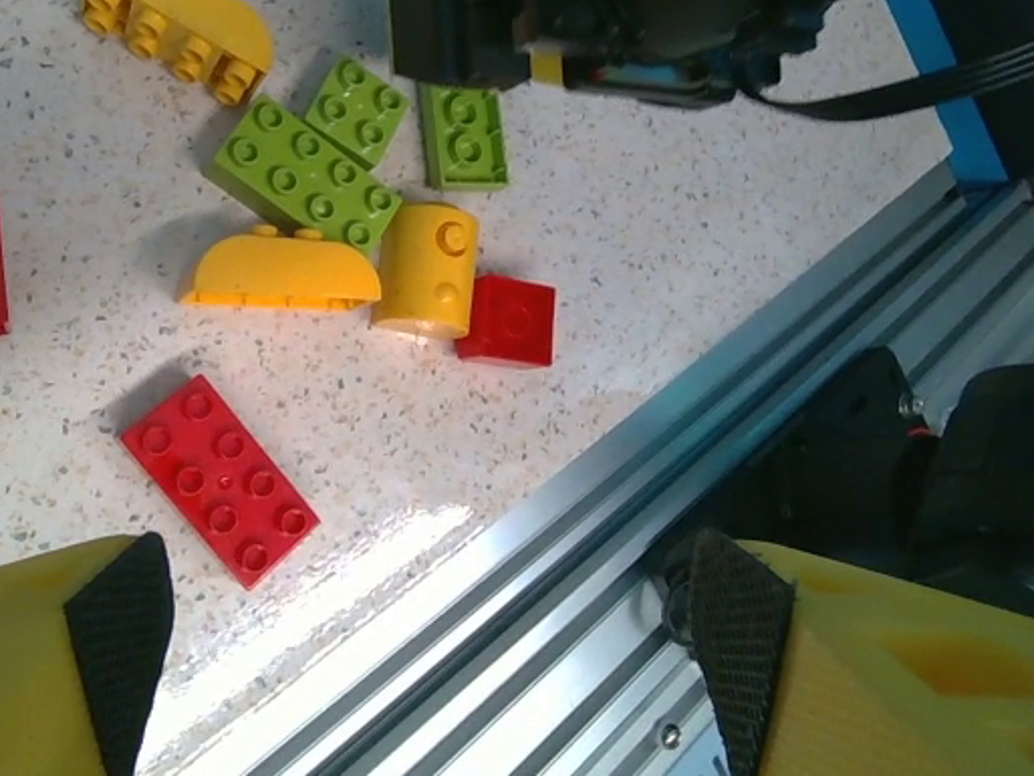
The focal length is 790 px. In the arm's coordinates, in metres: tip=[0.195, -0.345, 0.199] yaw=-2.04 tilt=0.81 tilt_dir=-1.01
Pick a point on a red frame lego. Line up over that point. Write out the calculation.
Red frame lego: pixel (512, 311)
Where the gripper would land: (174, 496)
Error right in the picture: about 0.121 m
Error up in the picture: about 0.067 m
Picture right, in the arm's axes = (cos(yaw), sin(yaw)) = (cos(-2.04), sin(-2.04)) = (-0.452, -0.892)
Picture up, in the arm's axes = (-sin(yaw), cos(yaw)) = (0.892, -0.452)
Move = error right * picture right + error up * picture up = 0.121 * (-0.452, -0.892) + 0.067 * (0.892, -0.452) = (0.005, -0.138) m
Target = tip + move = (0.195, -0.345) + (0.005, -0.138) = (0.200, -0.483) m
Distance to move = sqrt(0.005^2 + (-0.138)^2) = 0.138 m
Already lined up (within 0.02 m)? 0.138 >= 0.02, so no
